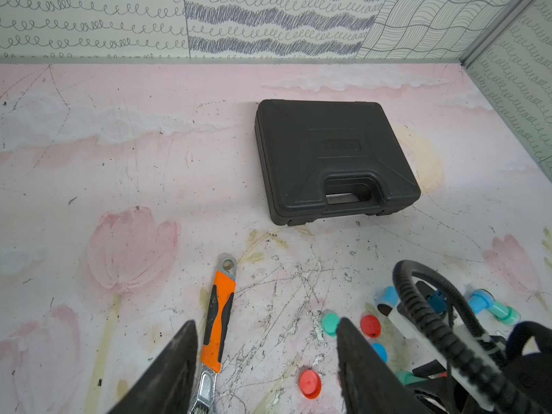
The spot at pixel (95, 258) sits 11.2 inches from the camera.
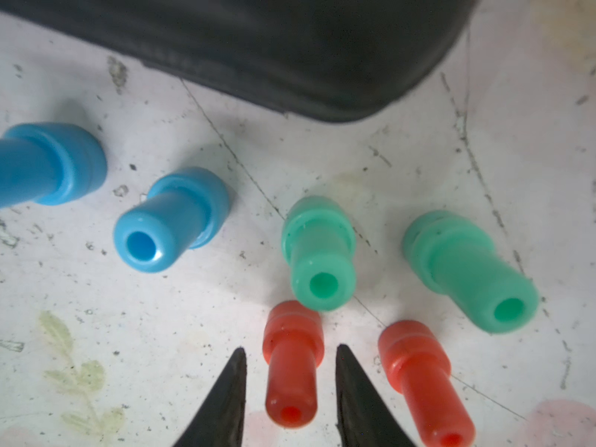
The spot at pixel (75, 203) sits 3.9 inches from the camera.
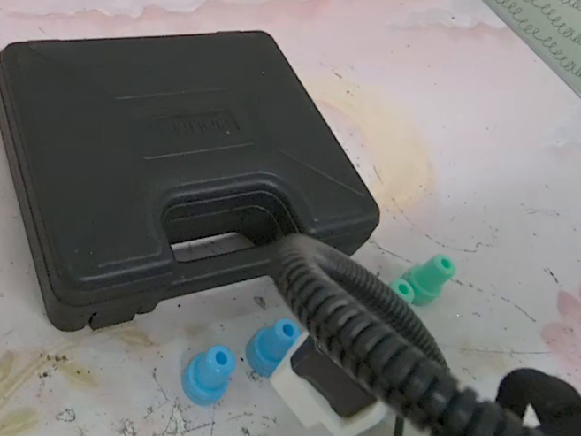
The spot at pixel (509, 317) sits 20.8 inches from the camera.
